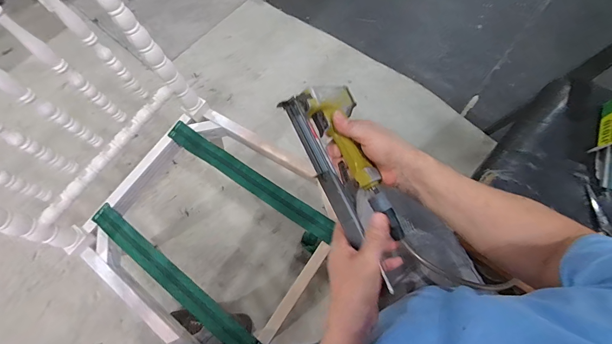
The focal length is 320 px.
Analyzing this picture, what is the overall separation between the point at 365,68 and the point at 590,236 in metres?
1.015

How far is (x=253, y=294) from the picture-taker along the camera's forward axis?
1.039 m

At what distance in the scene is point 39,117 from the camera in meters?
0.504

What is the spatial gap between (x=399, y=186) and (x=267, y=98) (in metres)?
0.880

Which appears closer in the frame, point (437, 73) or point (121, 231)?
point (121, 231)

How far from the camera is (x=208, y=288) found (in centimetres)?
102.5

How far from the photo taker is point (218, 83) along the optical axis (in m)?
1.307

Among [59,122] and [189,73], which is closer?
[59,122]

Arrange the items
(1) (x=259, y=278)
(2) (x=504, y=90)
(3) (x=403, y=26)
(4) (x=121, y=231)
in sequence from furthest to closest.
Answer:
1. (3) (x=403, y=26)
2. (2) (x=504, y=90)
3. (1) (x=259, y=278)
4. (4) (x=121, y=231)

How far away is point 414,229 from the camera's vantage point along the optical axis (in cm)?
54.4

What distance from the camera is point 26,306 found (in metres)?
1.024

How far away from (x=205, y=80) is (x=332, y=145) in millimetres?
987

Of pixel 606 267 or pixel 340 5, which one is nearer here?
pixel 606 267

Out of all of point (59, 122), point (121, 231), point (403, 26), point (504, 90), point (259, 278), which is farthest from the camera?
point (403, 26)

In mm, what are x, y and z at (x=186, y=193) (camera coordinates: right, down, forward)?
(-423, 78, 1146)

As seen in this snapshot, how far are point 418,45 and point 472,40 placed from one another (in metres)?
0.203

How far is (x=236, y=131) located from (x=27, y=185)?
1.288 ft

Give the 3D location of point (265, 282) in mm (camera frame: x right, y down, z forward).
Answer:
(-134, 362, 1062)

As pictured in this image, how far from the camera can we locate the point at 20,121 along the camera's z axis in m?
0.488

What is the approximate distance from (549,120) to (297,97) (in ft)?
1.982

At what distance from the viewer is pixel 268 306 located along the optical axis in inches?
41.29

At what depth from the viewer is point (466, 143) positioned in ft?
3.864

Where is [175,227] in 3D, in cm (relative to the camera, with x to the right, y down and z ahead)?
(-44.1, 18.9, 109.2)
